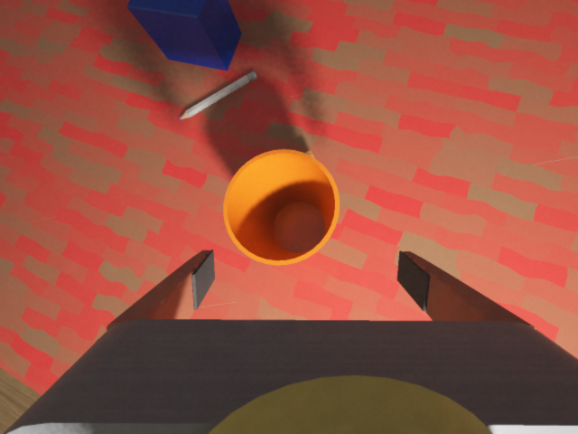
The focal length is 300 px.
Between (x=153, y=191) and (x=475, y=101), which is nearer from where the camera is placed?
(x=475, y=101)

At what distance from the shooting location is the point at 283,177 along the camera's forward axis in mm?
252

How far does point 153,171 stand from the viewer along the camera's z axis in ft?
1.136

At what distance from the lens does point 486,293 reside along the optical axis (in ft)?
0.868

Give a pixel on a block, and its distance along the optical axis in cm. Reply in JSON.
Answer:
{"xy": [191, 30], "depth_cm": 30.2}

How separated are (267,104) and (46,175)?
0.287 meters

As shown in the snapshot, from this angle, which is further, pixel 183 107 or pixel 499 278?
pixel 183 107

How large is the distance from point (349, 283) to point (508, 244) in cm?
14.5

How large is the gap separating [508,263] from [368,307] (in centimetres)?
12.7

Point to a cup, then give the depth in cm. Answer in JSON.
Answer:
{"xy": [281, 207], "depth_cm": 30.4}

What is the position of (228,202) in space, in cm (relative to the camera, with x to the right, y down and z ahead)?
(-4.3, -1.1, 21.7)

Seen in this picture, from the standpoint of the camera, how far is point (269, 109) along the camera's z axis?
13.22 inches

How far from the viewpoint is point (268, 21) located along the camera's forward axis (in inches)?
14.12

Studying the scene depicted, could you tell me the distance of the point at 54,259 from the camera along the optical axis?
0.346 metres

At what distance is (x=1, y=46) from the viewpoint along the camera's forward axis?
429 mm

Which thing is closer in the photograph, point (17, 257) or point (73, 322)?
point (73, 322)

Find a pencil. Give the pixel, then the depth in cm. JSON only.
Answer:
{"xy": [219, 95], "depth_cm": 34.1}

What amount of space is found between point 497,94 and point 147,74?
392 millimetres

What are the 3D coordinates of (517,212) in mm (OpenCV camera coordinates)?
(207, -4, 273)

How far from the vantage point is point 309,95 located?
33.1cm
